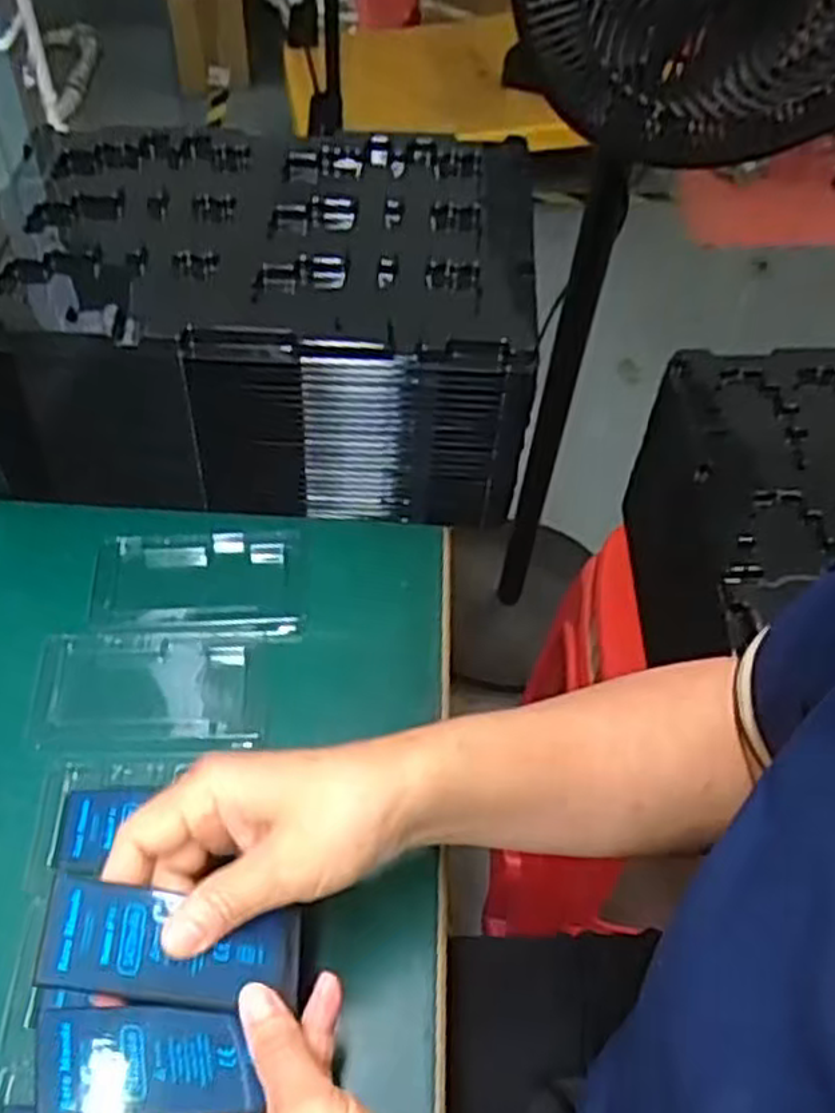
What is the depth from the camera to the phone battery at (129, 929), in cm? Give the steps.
Edges: (43, 929), (298, 970)
Actual size across the line of sight ≈ 10.1 cm
Size in the image = √((298 - 43)² + (970 - 929)²) = 258 px
Focal length ≈ 910 px
Distance = focal length × actual size / size in the image = 910 × 10.1 / 258 = 35.6 cm
